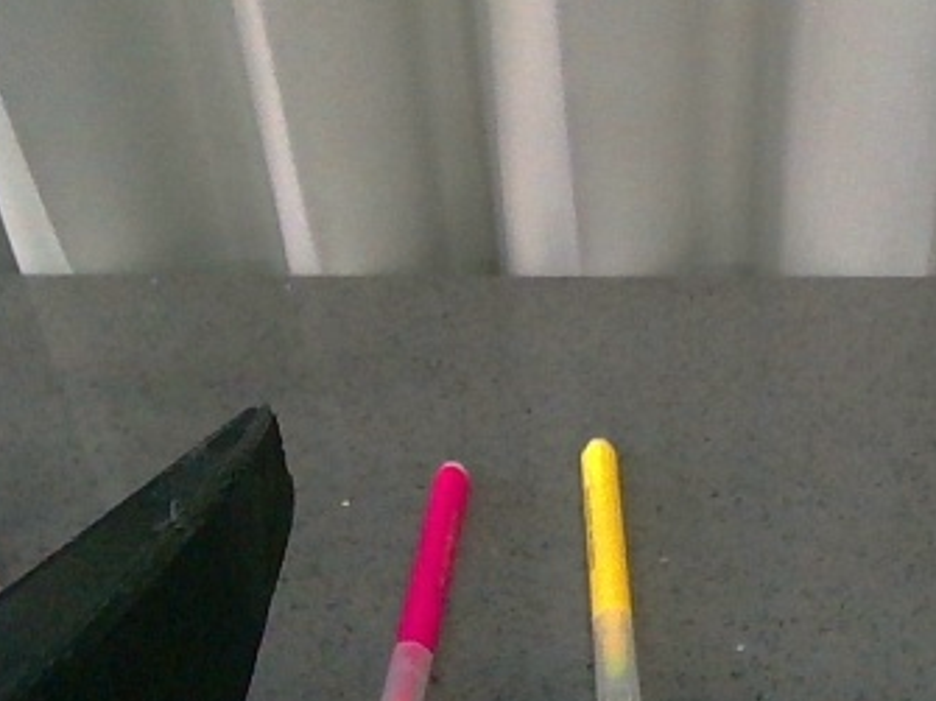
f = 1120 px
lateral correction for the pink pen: 91 millimeters to the left
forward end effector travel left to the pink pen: 211 millimeters
